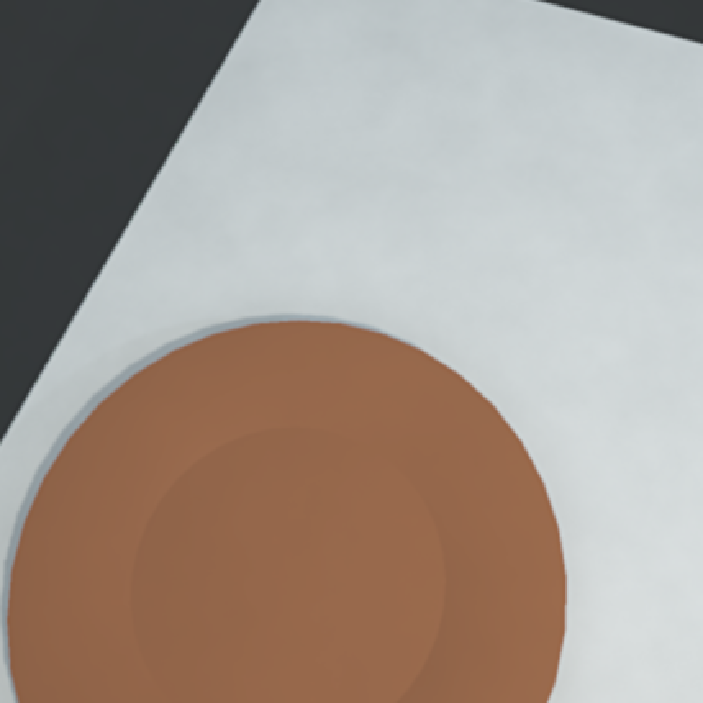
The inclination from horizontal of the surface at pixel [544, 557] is 8 degrees.
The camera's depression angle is 67 degrees.
